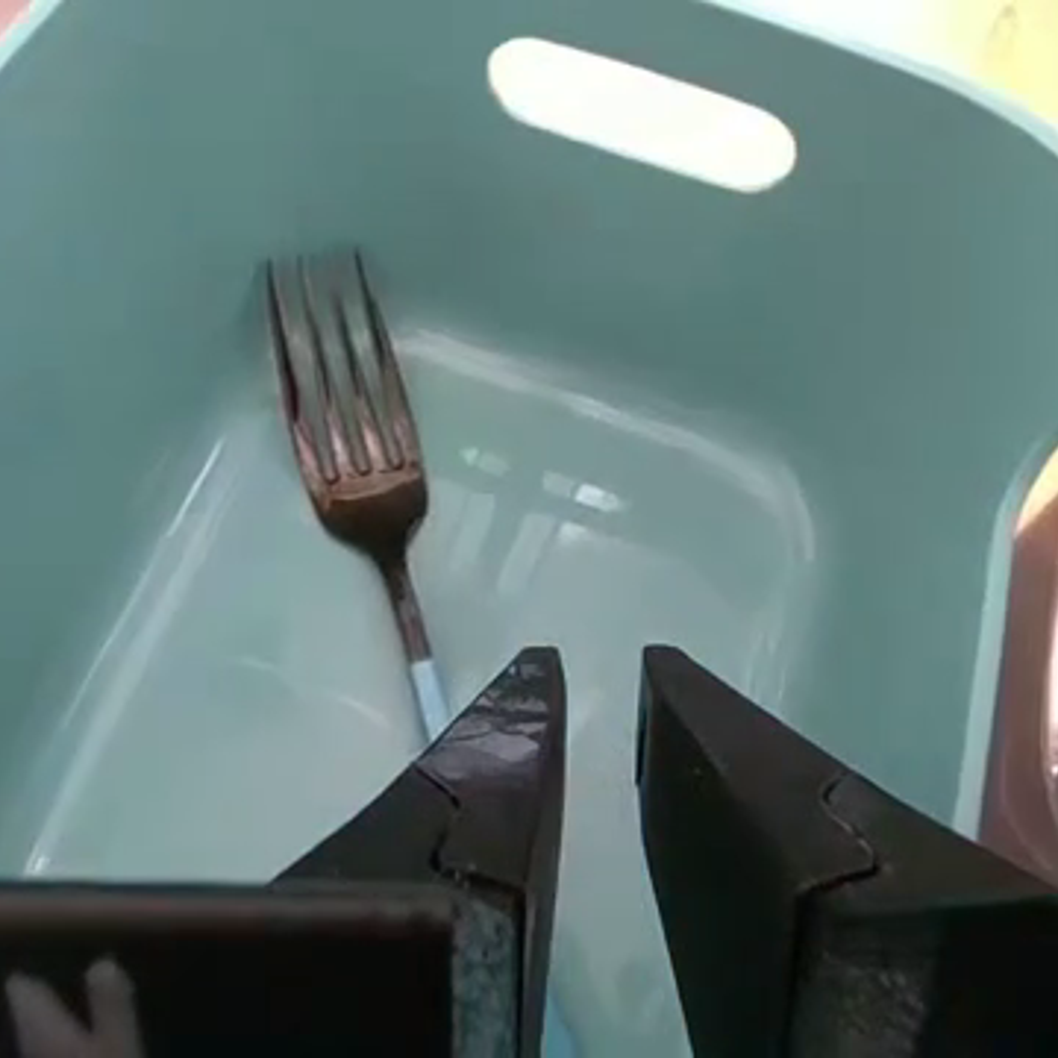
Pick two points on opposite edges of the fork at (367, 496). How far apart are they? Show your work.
Actual size ~ 1.9 cm
Edges: (314, 510), (425, 482)
Size in the image = sqrt((425 - 314)**2 + (510 - 482)**2) = 114 px
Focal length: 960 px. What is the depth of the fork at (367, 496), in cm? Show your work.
Depth = focal length * actual size / size in the image = 960 * 1.9 / 114 = 16.0 cm
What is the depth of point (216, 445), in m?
0.170
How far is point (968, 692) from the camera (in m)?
0.110
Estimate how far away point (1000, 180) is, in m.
0.124
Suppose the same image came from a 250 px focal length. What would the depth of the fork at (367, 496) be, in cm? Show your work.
Depth = focal length * actual size / size in the image = 250 * 1.9 / 114 = 4.2 cm
